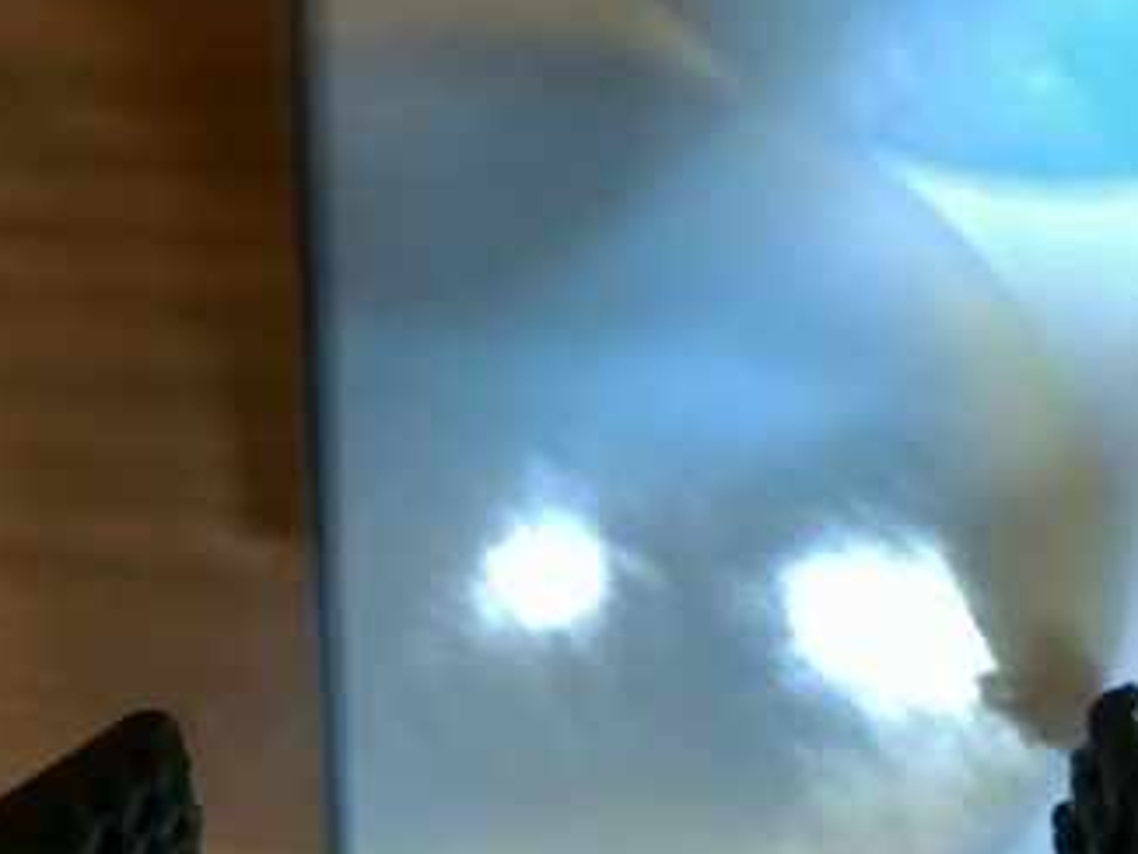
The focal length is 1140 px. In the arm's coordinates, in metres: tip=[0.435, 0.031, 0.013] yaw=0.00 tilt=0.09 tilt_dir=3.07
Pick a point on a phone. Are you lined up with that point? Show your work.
Phone: at (852, 120)
Where the gripper would land: (611, 633)
Gap right in the picture ≈ 0.018 m
Gap up in the picture ≈ 0.051 m
Picture right, in the arm's axes = (cos(yaw), sin(yaw)) = (cos(0.00), sin(0.00)) = (1.000, 0.000)
Picture up, in the arm's axes = (-sin(yaw), cos(yaw)) = (0.000, 1.000)
Move = gap right · picture right + gap up · picture up = 0.018 · (1.000, 0.000) + 0.051 · (0.000, 1.000) = (0.018, 0.051) m
Goal = tip + move = (0.435, 0.031) + (0.018, 0.051) = (0.453, 0.082) m
Length of the move = √(0.018² + 0.051²) = 0.054 m
Lined up (within 0.02 m)? 0.054 ≥ 0.02, so no
